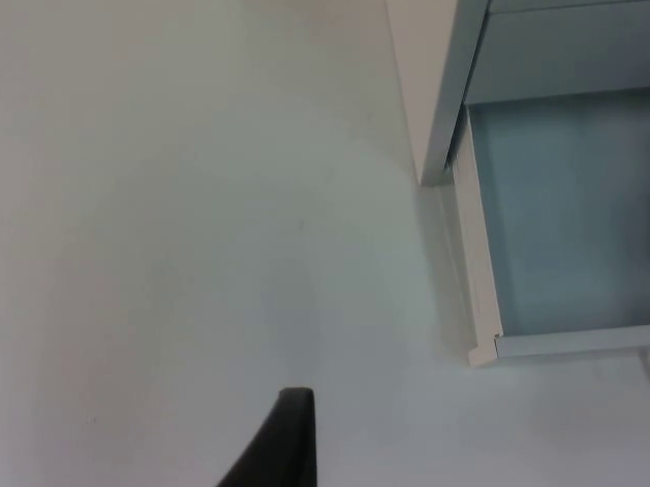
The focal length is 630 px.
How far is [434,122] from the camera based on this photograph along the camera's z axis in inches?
15.73

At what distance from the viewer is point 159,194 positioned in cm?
48.2

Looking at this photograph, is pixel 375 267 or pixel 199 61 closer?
pixel 375 267

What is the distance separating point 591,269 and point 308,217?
0.201m

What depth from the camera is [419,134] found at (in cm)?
45.3

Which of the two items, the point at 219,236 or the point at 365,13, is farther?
the point at 365,13

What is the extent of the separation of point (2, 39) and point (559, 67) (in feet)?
1.486

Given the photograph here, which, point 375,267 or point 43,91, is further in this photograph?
point 43,91

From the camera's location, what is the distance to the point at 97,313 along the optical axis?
17.50 inches

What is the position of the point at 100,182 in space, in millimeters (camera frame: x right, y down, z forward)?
(-170, -47, 487)

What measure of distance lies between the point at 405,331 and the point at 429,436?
70 millimetres

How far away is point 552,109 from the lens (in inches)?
18.22

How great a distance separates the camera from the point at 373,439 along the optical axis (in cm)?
40.4

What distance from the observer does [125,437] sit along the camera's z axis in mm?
409

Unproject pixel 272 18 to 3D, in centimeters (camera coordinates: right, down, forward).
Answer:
(-4.5, -19.3, 54.8)

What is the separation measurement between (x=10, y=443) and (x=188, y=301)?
0.465 feet

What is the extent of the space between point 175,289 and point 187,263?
21 millimetres

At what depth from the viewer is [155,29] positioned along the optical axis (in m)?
0.547

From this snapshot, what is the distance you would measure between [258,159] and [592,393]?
0.947ft

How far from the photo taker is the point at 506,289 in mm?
425

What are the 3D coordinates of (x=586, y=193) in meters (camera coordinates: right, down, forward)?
(0.185, -0.035, 0.451)
